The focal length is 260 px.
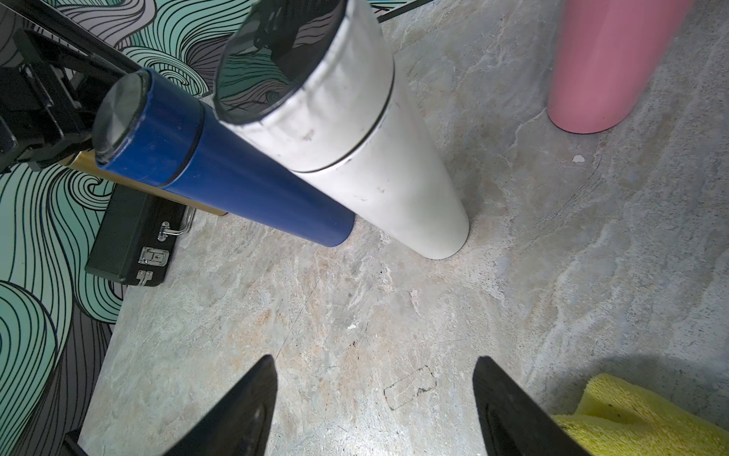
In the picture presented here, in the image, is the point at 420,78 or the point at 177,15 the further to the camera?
the point at 177,15

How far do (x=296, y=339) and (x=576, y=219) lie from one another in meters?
0.322

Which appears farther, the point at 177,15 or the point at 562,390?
the point at 177,15

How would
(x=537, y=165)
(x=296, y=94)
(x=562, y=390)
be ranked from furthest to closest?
(x=537, y=165), (x=562, y=390), (x=296, y=94)

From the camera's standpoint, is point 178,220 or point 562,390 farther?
point 178,220

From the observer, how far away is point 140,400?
440 millimetres

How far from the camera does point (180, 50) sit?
0.557 metres

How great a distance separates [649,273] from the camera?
19.3 cm

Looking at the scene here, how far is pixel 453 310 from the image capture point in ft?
0.815

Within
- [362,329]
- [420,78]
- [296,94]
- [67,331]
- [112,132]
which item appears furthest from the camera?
[67,331]

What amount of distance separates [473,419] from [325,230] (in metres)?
0.216

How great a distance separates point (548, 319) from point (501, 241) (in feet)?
0.231

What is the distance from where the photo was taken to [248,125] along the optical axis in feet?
0.256

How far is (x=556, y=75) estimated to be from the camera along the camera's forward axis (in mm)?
213

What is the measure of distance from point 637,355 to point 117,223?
77.6 centimetres

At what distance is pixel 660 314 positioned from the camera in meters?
0.185

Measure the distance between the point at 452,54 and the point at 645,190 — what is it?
0.798 feet

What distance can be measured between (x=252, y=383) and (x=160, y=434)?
504 mm

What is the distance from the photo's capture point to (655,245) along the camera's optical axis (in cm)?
19.5

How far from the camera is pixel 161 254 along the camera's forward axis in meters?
0.483

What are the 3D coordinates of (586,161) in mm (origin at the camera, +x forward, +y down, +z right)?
(230, -54, 194)

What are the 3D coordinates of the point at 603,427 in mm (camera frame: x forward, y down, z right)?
(155, 115, 141)

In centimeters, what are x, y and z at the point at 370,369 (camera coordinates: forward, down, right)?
(27.1, 14.1, 0.0)
